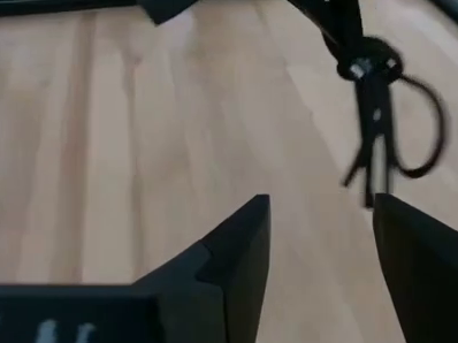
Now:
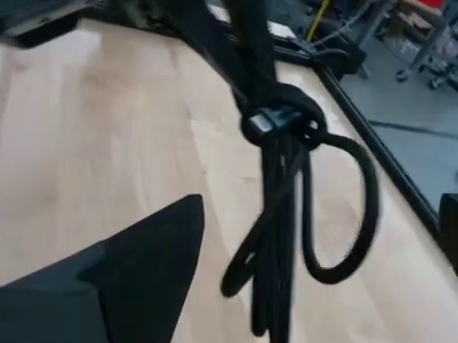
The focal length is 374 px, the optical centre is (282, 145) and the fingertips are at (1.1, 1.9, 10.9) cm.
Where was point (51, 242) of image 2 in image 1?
[194, 201]
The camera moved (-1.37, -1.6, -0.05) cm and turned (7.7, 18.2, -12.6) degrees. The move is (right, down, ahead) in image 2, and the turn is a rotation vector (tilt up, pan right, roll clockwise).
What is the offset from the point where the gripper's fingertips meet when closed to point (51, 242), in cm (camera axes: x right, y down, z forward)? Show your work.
In image 1: (194, 201)
Lens distortion: small, but the parallax is too slight for a reliable depth
Estimated depth ≈ 28.4 cm
Right of the camera ≈ -17.8 cm
Down from the camera ≈ 7.4 cm
From the fingertips = (right, down, depth) - fingertips = (-17.8, 7.4, 28.4) - (1.1, 1.9, 10.9) = (-18.9, 5.5, 17.5) cm
Between the fingers? no
